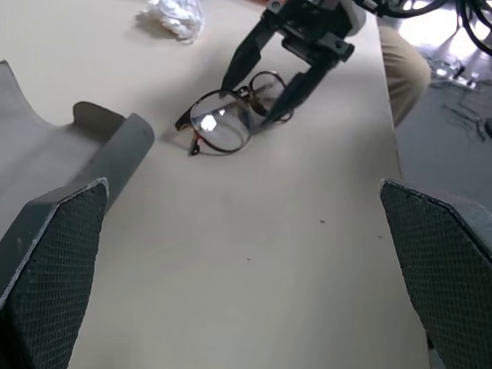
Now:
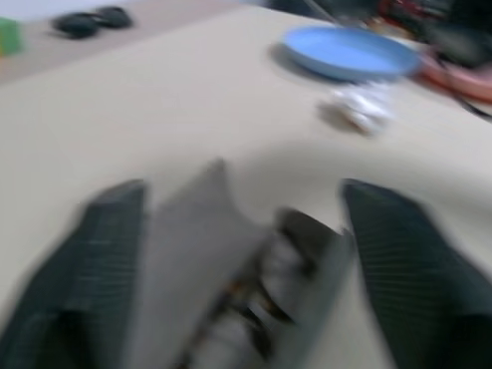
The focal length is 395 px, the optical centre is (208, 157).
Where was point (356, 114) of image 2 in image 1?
[170, 19]
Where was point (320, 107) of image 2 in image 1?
[138, 17]
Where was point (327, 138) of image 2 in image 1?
[143, 45]
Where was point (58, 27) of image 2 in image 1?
out of view
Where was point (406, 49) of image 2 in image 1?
out of view
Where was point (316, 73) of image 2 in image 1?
out of view
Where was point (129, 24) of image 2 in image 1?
out of view
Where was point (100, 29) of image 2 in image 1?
out of view
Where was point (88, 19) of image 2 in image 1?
out of view
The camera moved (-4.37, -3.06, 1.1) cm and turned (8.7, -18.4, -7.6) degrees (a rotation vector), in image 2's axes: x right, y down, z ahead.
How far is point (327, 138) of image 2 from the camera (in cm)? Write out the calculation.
Same point in image 1: (143, 45)
Lens distortion: small
Corrected for the turn = (143, 45) rotated by (-8.7, 18.4, 7.6) degrees = (282, 109)
Disparity in x = 282 - 327 = -45 px
Pixels from centre = 282 - 208 = 74 px
Depth = (focal length × move right - pixels from centre × move ahead) / disparity = (395 × (-4.37) - 74 × 1.1) / (-45) = (-1726.15 - 81.4) / (-45) = -1807.55 / (-45) = 40.2 cm
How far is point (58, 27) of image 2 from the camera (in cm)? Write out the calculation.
Same point in image 1: out of view, so can't triangulate
Depth ≈ 59.5 cm
